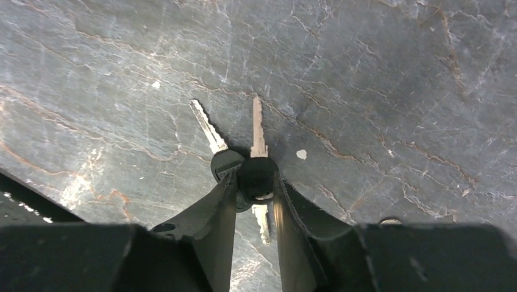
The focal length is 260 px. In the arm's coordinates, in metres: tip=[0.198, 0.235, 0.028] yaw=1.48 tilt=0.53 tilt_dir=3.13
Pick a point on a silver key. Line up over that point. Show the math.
Silver key: at (217, 144)
Going straight down, the gripper lands at: (255, 172)
Offset right in the image: about -0.025 m
Offset up in the image: about 0.012 m
Image right, in the arm's axes = (cos(yaw), sin(yaw)) = (cos(1.48), sin(1.48)) = (0.091, 0.996)
Image up, in the arm's axes = (-sin(yaw), cos(yaw)) = (-0.996, 0.091)
Move = offset right * image right + offset up * image up = -0.025 * (0.091, 0.996) + 0.012 * (-0.996, 0.091) = (-0.014, -0.024) m
New position = tip + move = (0.198, 0.235) + (-0.014, -0.024) = (0.184, 0.211) m
Distance to move = sqrt((-0.014)^2 + (-0.024)^2) = 0.028 m
Lined up already (within 0.02 m)? 0.028 >= 0.02, so no
